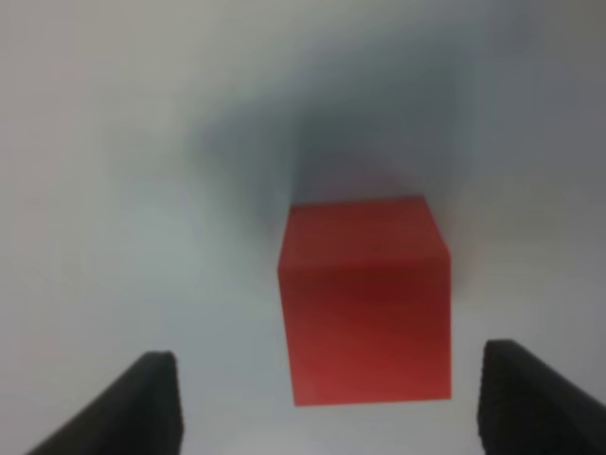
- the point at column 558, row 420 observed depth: 8.6 centimetres.
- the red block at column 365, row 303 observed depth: 13.0 centimetres.
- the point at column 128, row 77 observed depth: 15.4 centimetres.
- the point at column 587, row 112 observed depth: 15.2 centimetres.
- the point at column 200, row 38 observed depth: 15.0 centimetres.
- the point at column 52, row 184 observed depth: 16.7 centimetres.
